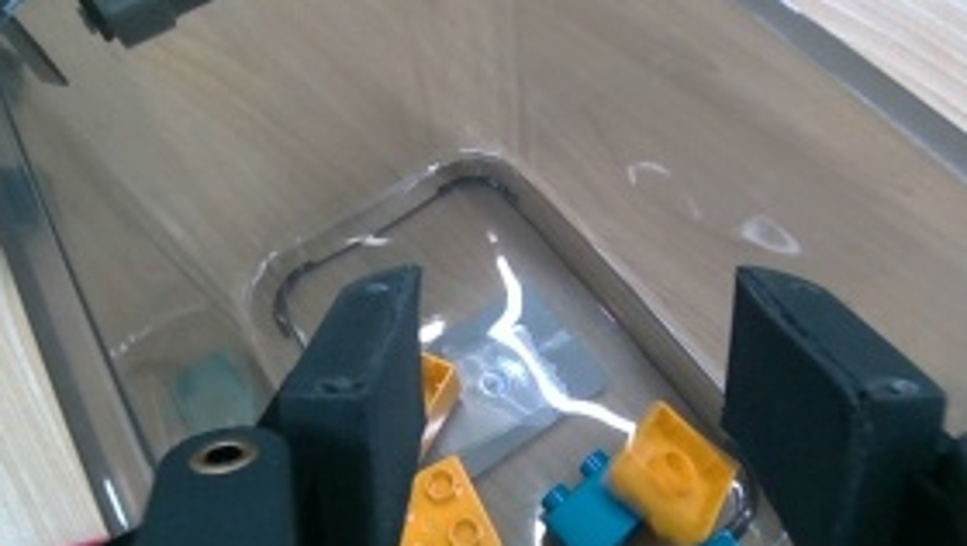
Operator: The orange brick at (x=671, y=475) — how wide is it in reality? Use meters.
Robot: 0.031 meters.
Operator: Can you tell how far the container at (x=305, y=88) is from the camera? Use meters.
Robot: 0.262 meters.
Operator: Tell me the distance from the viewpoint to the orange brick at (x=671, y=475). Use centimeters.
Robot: 21.5 centimeters.
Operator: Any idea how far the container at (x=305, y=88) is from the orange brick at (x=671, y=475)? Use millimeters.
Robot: 177 millimeters.
